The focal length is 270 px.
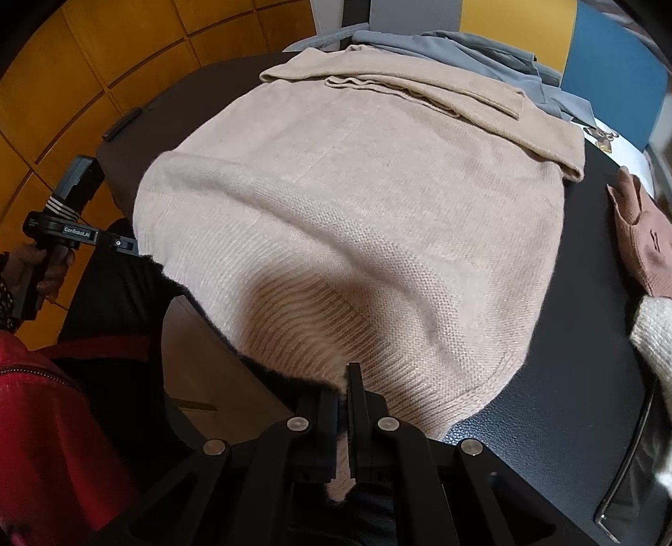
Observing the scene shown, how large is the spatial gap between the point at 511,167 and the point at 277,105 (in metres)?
0.30

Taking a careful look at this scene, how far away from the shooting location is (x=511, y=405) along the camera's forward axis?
126mm

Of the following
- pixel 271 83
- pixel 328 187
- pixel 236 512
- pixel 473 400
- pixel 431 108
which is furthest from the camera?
pixel 271 83

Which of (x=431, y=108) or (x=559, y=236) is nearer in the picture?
(x=559, y=236)

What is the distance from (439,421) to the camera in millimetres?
110

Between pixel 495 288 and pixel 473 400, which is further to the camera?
pixel 495 288

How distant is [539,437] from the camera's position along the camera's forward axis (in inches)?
4.41

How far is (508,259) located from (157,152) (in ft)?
1.61

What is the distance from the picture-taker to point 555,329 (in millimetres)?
144

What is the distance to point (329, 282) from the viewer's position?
14.8cm

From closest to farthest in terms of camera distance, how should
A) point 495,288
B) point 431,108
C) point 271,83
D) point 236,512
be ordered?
point 236,512 → point 495,288 → point 431,108 → point 271,83

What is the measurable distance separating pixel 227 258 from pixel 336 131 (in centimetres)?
18.0

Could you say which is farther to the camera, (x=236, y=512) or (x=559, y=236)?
(x=559, y=236)

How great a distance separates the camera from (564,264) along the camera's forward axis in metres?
0.17

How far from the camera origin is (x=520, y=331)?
0.426 ft

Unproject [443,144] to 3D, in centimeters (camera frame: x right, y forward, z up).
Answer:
(10.4, 23.0, 12.8)

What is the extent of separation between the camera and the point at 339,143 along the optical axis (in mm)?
244

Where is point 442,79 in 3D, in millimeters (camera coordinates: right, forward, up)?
(141, 276, 268)

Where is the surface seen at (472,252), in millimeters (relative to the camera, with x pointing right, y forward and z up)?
(93, 168, 16)

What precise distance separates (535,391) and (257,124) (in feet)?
1.26

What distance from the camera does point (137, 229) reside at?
0.690ft

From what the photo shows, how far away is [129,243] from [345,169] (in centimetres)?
24.9

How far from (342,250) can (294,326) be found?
0.05m
